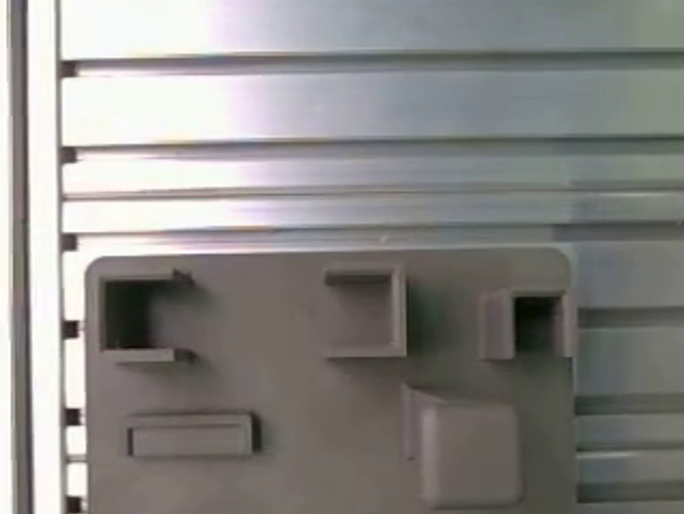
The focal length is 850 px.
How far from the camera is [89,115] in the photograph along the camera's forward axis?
396 mm

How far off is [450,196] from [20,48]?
21.1cm

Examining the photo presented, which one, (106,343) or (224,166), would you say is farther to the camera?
(224,166)

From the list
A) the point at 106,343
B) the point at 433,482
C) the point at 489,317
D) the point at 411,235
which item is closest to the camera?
the point at 433,482

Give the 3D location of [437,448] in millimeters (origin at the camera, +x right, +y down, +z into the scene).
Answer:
(27, 54, 238)

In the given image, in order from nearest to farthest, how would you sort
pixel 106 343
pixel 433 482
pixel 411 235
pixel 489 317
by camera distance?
pixel 433 482, pixel 106 343, pixel 489 317, pixel 411 235

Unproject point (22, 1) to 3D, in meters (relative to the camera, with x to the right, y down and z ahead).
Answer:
(-0.150, -0.119, 0.407)

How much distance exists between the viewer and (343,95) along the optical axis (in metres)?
0.398

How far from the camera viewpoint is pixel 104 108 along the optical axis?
39.7 cm

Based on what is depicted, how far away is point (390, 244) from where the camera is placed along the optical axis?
0.392 m

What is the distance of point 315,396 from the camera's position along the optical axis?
0.376 m

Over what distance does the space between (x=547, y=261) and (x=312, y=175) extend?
11.3 centimetres

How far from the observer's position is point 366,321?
0.379m

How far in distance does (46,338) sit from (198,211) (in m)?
0.090

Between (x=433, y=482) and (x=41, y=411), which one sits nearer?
(x=433, y=482)

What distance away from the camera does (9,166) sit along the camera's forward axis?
0.392 metres

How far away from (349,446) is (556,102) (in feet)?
0.603

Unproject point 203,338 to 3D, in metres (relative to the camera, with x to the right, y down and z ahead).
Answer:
(-0.062, 0.037, 0.379)

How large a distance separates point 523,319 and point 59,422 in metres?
0.214

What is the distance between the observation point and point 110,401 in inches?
14.77

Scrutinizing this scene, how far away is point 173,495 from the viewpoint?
14.57 inches

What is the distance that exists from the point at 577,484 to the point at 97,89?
11.24 inches

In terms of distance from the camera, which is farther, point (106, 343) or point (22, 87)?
point (22, 87)
